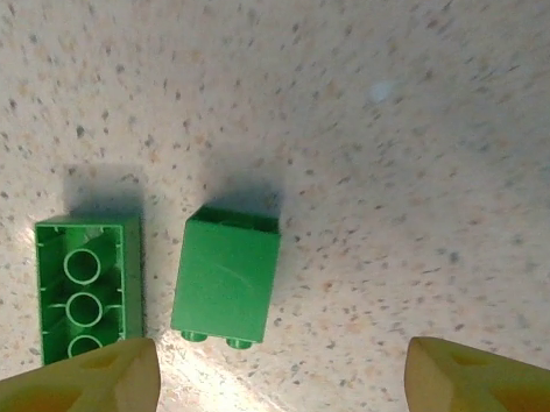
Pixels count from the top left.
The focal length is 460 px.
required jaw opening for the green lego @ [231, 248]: 0.031 meters
